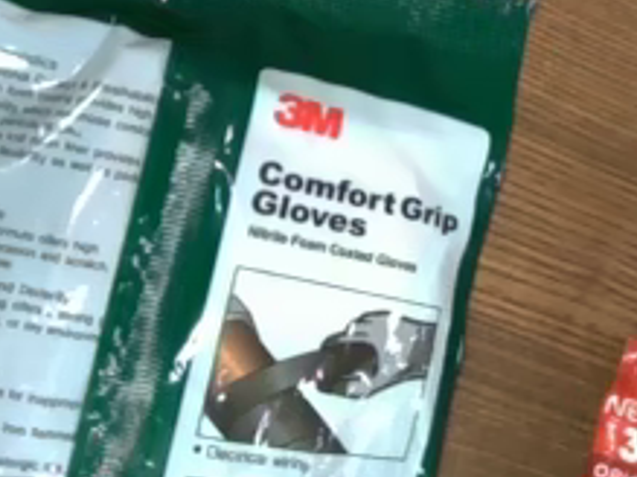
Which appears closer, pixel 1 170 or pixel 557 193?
pixel 1 170

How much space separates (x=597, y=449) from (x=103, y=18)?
16.2 centimetres

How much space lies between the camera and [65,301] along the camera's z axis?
224 millimetres

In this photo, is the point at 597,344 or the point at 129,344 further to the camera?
the point at 597,344

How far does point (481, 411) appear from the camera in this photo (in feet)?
0.809

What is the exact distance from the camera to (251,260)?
226mm

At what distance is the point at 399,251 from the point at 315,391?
0.038 metres

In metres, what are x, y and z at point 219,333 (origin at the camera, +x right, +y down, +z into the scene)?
(-0.021, 0.021, 0.225)

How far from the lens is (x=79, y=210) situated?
0.225 m

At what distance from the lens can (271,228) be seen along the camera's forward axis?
0.226 m

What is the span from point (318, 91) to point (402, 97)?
21 millimetres

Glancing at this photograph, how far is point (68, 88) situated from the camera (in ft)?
0.744

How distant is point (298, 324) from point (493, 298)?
0.054 metres

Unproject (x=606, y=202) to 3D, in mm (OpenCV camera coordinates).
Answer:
(78, -10, 251)

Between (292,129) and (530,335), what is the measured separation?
8.3 centimetres

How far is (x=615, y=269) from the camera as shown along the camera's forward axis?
0.250 m

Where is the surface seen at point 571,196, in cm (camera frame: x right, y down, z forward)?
(6.8, -1.1, 25.0)

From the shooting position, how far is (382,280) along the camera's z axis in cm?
23.0

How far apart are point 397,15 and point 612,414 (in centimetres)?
11.9

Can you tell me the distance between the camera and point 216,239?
22.5cm
